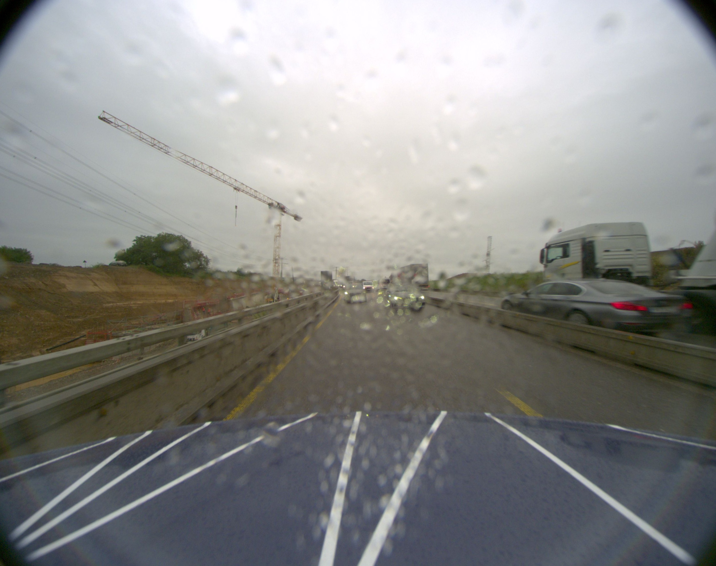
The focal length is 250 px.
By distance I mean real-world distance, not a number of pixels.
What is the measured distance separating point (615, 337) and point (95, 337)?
2377 inches

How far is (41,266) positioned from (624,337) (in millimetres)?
87712

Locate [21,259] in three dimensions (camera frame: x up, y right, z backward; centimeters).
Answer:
(592, -7566, -5622)

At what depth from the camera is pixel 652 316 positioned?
4.88 metres

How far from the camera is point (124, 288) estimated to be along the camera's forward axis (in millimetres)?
68091

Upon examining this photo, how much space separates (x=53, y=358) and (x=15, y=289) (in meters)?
23.7

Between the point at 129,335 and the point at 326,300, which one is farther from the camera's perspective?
the point at 129,335

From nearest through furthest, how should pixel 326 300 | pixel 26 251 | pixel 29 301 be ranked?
pixel 326 300
pixel 29 301
pixel 26 251

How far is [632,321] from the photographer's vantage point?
16.7 feet

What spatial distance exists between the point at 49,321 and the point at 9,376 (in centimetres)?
2082

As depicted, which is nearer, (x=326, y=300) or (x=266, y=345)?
(x=266, y=345)

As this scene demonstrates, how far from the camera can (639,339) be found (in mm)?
4973

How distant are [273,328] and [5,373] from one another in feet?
134

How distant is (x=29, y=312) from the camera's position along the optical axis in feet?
132

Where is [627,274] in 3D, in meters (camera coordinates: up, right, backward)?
(0.37, 8.44, -7.90)

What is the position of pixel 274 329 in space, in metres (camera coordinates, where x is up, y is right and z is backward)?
(-0.98, -1.95, -5.76)

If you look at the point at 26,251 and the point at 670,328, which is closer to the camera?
the point at 670,328

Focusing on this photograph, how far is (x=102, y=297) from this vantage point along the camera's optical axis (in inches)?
2263

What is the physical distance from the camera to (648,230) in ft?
25.9

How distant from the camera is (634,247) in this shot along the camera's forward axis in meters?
7.86

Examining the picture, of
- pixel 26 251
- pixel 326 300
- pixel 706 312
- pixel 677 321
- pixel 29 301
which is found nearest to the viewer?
pixel 706 312

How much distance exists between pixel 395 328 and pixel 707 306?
21.6ft

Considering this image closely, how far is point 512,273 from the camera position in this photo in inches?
1394
